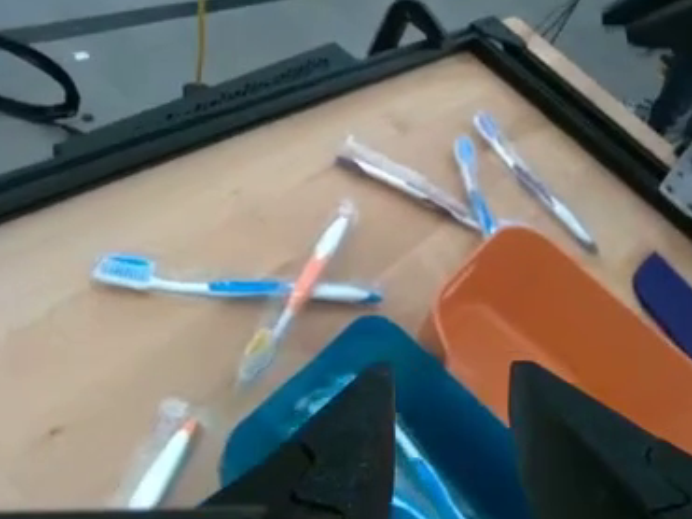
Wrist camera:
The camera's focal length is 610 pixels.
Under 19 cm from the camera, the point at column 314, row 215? no
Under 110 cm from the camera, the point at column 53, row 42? no
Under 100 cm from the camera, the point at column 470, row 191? yes
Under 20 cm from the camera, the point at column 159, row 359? no
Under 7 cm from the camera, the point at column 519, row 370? no
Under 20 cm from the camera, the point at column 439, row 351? no
